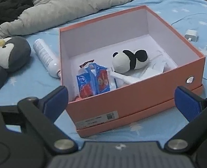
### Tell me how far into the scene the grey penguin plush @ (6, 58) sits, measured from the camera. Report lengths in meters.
0.610 meters

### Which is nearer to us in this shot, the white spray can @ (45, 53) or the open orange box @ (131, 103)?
The open orange box

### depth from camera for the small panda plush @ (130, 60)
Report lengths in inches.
21.0 inches

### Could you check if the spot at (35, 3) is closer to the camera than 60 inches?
Yes

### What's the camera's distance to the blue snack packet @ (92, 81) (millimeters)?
460 millimeters

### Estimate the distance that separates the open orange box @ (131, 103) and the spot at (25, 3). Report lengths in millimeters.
887 millimeters

